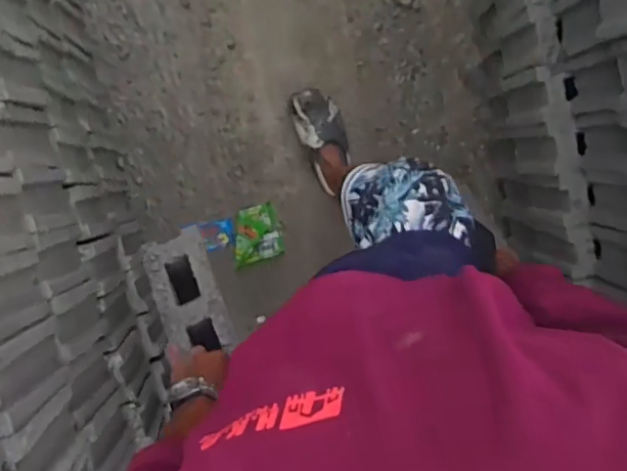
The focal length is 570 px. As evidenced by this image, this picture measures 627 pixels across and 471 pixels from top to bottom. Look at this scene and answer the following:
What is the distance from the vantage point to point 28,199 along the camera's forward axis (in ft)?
2.758

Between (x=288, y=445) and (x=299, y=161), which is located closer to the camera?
(x=288, y=445)

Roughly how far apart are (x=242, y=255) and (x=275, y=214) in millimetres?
133

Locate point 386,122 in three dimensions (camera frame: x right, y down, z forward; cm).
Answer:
(18.6, -28.9, 146.3)

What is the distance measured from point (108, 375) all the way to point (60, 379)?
215 mm

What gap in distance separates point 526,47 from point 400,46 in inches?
18.47

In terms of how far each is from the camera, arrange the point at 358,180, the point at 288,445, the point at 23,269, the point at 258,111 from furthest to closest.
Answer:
the point at 258,111, the point at 358,180, the point at 23,269, the point at 288,445

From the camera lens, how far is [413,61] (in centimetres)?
145.2

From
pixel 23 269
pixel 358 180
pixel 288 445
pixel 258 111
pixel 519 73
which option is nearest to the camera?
pixel 288 445

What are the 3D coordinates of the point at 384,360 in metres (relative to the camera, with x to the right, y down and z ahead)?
(0.042, 0.075, 0.341)

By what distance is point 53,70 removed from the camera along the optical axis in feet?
3.768

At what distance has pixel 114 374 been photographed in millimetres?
1055

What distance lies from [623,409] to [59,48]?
3.990ft

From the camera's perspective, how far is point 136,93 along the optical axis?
141.5 cm

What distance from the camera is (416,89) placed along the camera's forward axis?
1.459m

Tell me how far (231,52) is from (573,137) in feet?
2.695

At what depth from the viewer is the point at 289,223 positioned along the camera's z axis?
4.821 ft

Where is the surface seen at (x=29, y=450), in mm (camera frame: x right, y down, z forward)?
(-326, 246, 670)

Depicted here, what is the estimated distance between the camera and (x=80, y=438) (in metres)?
0.833

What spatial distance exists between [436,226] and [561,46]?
1.587 ft

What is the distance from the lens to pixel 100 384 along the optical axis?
96.7 centimetres

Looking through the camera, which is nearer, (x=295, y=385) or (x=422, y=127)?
(x=295, y=385)

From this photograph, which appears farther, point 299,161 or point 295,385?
point 299,161
